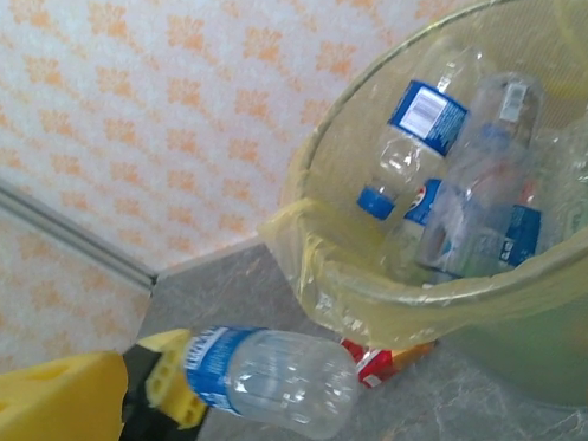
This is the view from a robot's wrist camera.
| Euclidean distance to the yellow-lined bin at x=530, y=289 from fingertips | 15 centimetres |
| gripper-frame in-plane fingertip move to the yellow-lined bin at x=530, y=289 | 8 centimetres right, 6 centimetres down |
